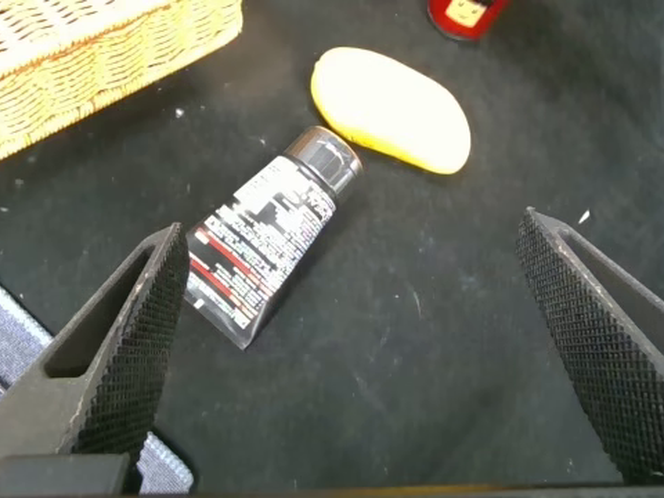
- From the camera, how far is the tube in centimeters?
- 25.7 cm
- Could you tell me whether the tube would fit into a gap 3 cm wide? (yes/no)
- no
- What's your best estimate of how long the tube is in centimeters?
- 12.9 cm
